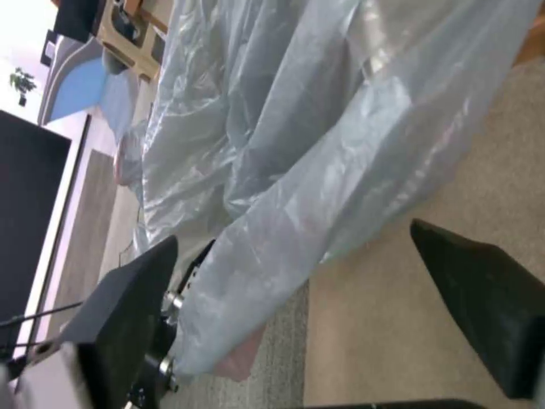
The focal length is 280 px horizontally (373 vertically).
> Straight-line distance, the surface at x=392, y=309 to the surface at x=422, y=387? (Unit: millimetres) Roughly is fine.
87 mm
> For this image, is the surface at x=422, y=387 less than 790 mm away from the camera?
yes
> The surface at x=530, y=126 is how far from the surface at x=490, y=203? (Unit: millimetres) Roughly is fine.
86 mm
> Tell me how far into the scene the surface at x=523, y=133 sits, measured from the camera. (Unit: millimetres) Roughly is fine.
364 mm
